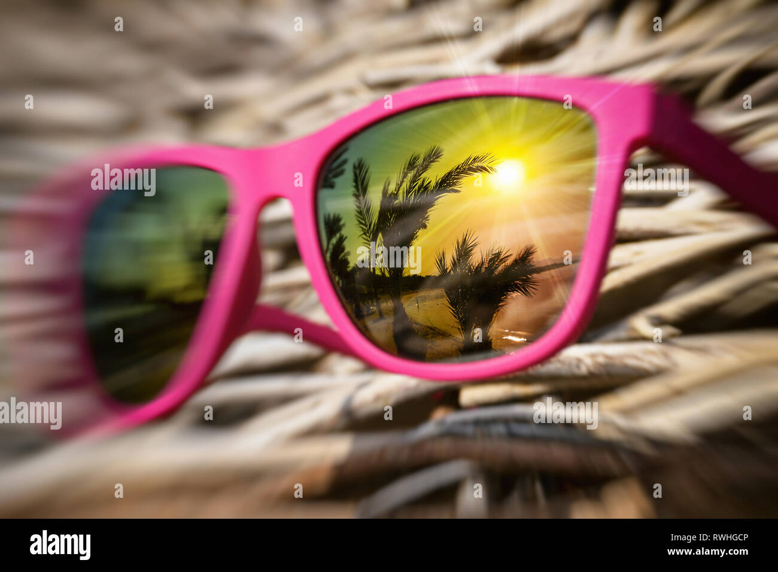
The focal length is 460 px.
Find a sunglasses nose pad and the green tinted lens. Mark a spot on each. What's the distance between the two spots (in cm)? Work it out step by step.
Sunglasses nose pad: pixel (246, 294), depth ≈ 9.1 cm
Green tinted lens: pixel (459, 225), depth ≈ 7.8 cm
Gap across the image ≈ 4.2 cm
Depth gap = 9.1 − 7.8 = 1.3 cm
Total distance = √(gap across the image² + depth gap²) = √(4.2² + 1.3²) = 4.4 cm
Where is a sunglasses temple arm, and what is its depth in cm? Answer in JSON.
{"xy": [291, 328], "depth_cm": 9.5}
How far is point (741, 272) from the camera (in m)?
0.08
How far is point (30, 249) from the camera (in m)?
0.11
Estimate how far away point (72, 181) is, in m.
0.10
